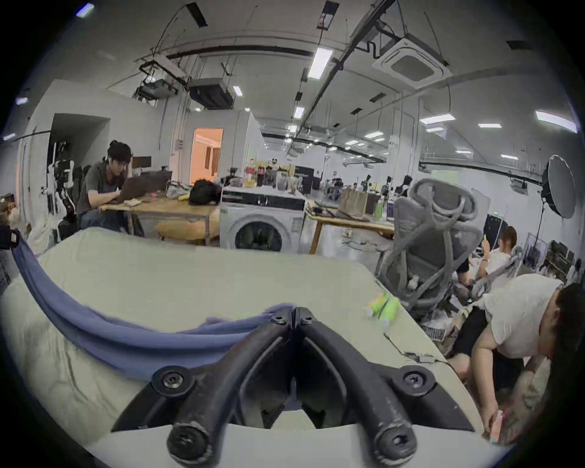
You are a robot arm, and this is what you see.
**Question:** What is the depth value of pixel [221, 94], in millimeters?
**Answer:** 3727 mm, roughly.

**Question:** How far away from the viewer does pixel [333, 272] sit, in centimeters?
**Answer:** Approximately 82.0 cm.

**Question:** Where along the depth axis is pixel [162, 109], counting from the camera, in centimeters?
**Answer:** Maybe 357.8 cm.

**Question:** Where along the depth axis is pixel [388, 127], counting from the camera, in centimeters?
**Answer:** I'd estimate 520.5 cm.

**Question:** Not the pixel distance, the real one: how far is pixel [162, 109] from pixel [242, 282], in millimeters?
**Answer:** The distance is about 6563 mm.

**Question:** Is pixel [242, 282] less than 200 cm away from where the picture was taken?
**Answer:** yep

